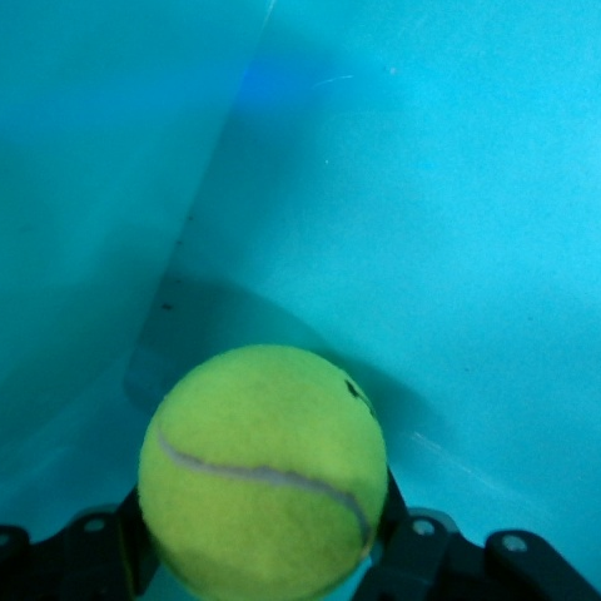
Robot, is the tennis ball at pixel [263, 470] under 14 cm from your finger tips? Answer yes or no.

yes

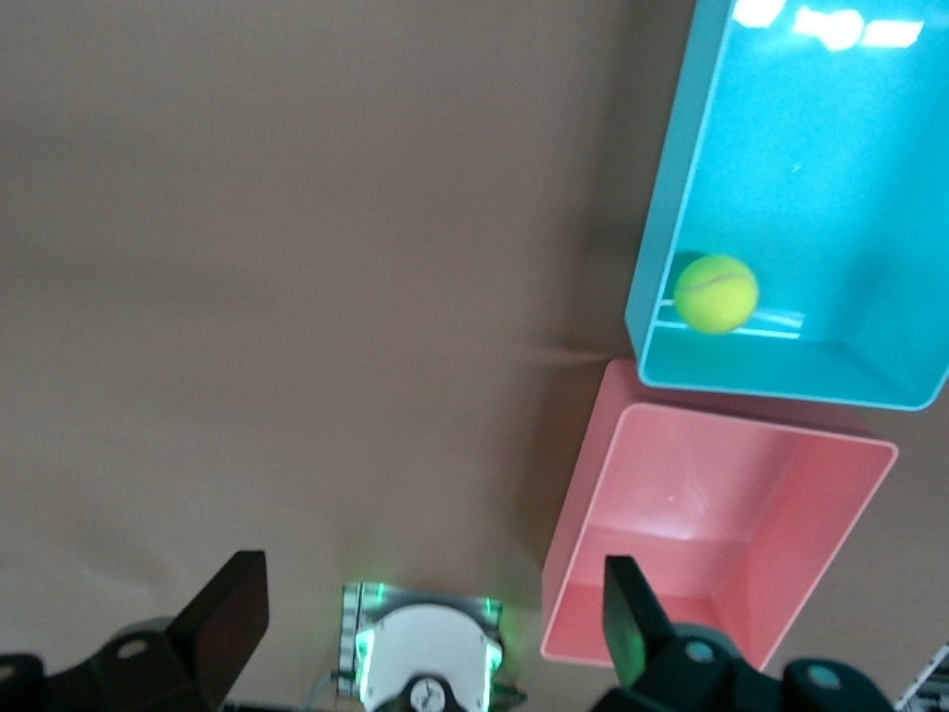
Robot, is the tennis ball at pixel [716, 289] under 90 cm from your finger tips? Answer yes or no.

yes

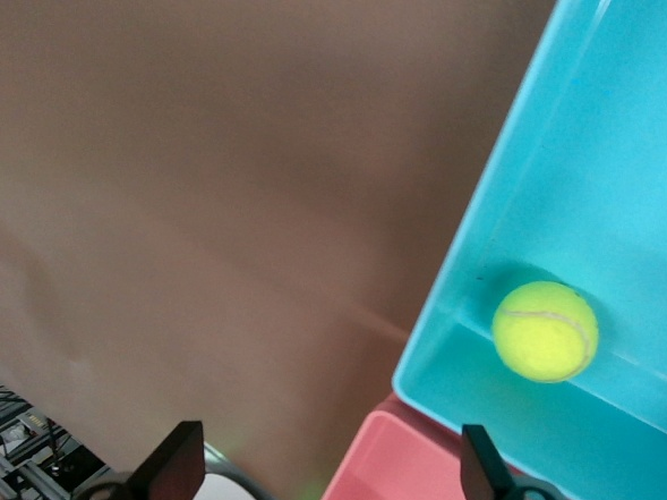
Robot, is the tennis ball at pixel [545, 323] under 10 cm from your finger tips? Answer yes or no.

no

